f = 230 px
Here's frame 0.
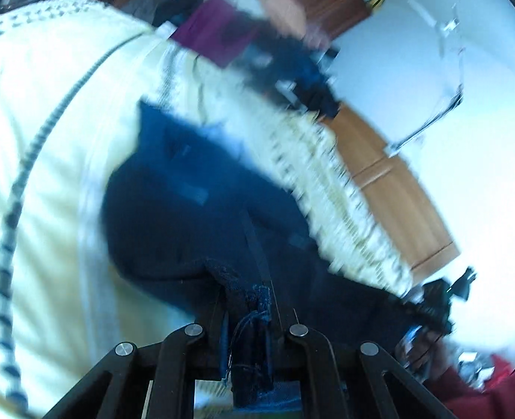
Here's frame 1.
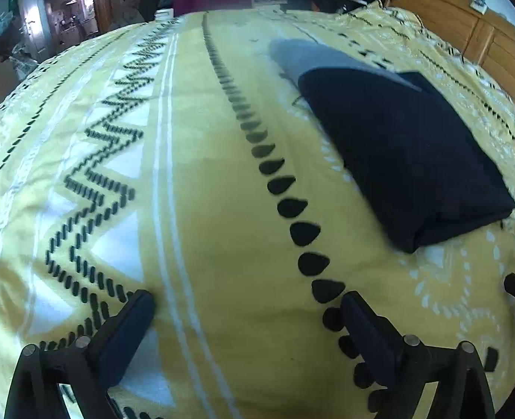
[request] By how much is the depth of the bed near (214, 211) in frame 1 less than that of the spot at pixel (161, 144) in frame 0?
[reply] 248 mm
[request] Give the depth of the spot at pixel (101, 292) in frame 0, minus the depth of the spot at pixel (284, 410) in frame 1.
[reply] 101 mm
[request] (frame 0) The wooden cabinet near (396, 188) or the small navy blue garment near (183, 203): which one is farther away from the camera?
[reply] the wooden cabinet
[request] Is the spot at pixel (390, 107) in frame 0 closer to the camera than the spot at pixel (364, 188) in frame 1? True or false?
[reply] false
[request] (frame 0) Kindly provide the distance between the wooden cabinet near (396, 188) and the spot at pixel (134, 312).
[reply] 1424 mm
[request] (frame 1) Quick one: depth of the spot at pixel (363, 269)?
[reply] 115 mm
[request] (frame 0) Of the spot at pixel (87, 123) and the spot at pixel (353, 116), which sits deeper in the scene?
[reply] the spot at pixel (353, 116)
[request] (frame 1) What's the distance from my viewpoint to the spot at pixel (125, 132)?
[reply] 173 mm
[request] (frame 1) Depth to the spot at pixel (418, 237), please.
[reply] 110 mm
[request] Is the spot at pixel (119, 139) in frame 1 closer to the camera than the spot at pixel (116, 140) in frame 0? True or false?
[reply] true
